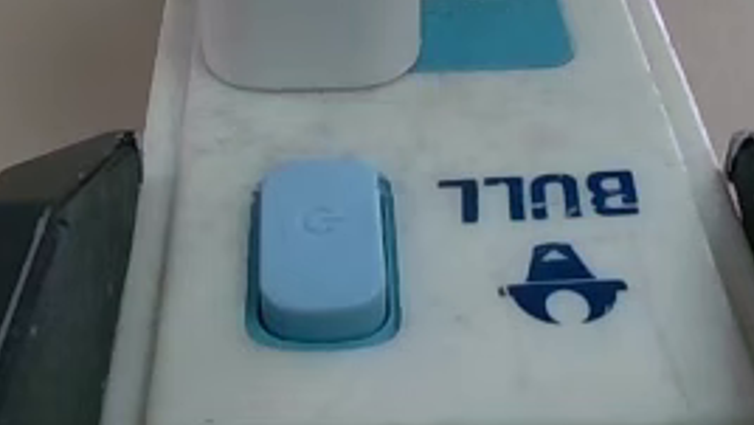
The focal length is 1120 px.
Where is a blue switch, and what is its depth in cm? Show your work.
Position in the image: (322, 229)
Edges: (251, 253), (392, 253)
Apparent size = 392 - 251 = 141 px
True size: about 1.2 cm
Depth = focal length * true size / apparent size = 1120 * 1.2 / 141 = 9.5 cm
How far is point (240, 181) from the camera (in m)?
0.11
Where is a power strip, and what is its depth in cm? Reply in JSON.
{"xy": [572, 392], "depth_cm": 8.8}
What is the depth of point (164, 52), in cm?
12.7
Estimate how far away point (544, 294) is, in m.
0.10
